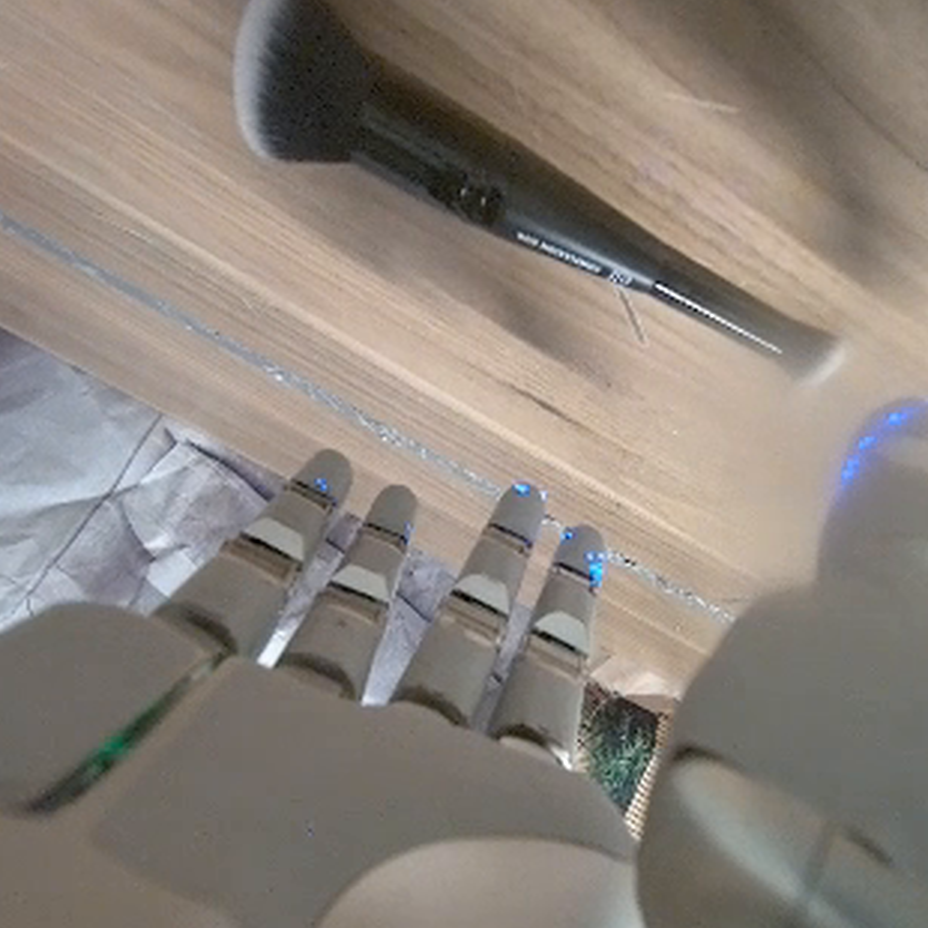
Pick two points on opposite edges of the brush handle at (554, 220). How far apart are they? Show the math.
Physical size ~ 12.8 cm
Edges: (363, 111), (818, 371)
Size in the image = sqrt((818 - 363)**2 + (371 - 111)**2) = 524 px
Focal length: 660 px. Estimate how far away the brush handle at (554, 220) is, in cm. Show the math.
Depth = focal length * physical size / size in the image = 660 * 12.8 / 524 = 16.1 cm
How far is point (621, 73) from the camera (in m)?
0.126
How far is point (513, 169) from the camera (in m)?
0.152
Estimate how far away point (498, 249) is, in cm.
18.6
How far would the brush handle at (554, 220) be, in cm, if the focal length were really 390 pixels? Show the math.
Depth = focal length * physical size / size in the image = 390 * 12.8 / 524 = 9.5 cm
